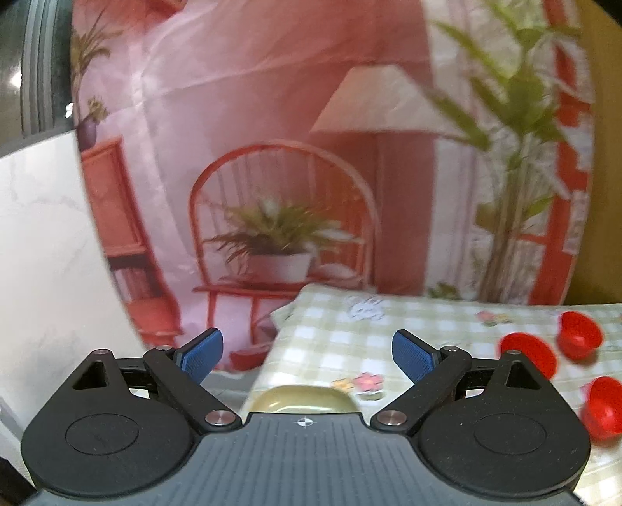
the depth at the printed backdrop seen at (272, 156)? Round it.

49 cm

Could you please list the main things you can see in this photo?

There is a dark gripper with blue pads, a checked tablecloth, some red cups or bowls, a shallow dish and a printed backdrop.

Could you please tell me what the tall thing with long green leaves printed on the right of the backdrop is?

A leafy plant

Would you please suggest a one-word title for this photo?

Tabletop

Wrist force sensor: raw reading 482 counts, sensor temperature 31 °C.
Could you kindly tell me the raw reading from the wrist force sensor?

482 counts

